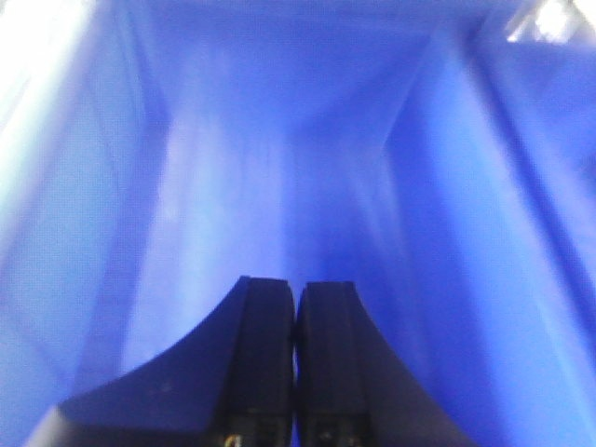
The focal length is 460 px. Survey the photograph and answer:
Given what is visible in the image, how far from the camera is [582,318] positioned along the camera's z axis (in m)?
0.280

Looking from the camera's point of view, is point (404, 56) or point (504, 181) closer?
point (504, 181)

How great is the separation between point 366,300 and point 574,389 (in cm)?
21.8

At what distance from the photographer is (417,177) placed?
48.5 cm

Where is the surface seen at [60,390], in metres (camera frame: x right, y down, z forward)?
(-0.170, 0.141, 0.346)

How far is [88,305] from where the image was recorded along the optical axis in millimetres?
400

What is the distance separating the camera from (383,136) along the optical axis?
0.584 meters

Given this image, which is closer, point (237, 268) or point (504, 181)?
point (504, 181)

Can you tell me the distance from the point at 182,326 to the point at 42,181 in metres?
0.180

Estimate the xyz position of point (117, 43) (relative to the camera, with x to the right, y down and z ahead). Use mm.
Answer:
(-155, -145, 423)

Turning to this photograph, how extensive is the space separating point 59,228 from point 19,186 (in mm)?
54

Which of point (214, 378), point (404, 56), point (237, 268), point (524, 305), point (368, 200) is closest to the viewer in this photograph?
point (214, 378)

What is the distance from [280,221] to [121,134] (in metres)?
0.186

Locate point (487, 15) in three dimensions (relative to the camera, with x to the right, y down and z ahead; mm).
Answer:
(203, -191, 474)

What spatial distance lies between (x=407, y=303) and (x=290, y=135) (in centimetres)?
25.0

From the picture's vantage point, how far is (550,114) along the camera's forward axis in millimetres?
483

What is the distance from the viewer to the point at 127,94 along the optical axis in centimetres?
46.6

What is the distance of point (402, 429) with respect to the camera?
64 mm

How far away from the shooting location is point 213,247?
0.469m

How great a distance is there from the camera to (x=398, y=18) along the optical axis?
0.469m

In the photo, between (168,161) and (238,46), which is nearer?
(238,46)

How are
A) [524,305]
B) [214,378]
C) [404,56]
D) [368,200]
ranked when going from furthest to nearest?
[368,200] → [404,56] → [524,305] → [214,378]

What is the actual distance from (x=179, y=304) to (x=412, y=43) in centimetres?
35.4
